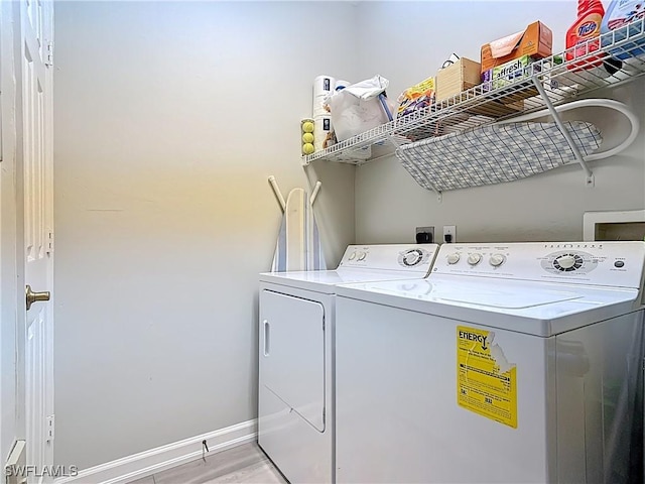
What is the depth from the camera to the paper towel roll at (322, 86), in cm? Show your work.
Edges: (323, 74), (323, 98)
Actual size across the line of sight ≈ 14.4 cm
Apparent size = 98 − 74 = 24 px
Focal length ≈ 370 px
Depth = focal length × actual size / apparent size = 370 × 14.4 / 24 = 222.0 cm
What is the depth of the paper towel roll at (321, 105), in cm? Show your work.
Edges: (316, 95), (316, 117)
Actual size across the line of sight ≈ 14.0 cm
Apparent size = 117 − 95 = 22 px
Depth = focal length × actual size / apparent size = 370 × 14.0 / 22 = 235.5 cm
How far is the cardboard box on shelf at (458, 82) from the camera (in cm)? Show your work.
Edges: (434, 89), (480, 66)
Actual size across the line of sight ≈ 19.5 cm
Apparent size = √((480 − 434)² + (89 − 66)²) = 51 px
Depth = focal length × actual size / apparent size = 370 × 19.5 / 51 = 141.5 cm
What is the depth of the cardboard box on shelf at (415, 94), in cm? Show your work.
Edges: (433, 77), (396, 117)
Actual size across the line of sight ≈ 24.0 cm
Apparent size = √((433 − 396)² + (117 − 77)²) = 54 px
Depth = focal length × actual size / apparent size = 370 × 24.0 / 54 = 164.4 cm
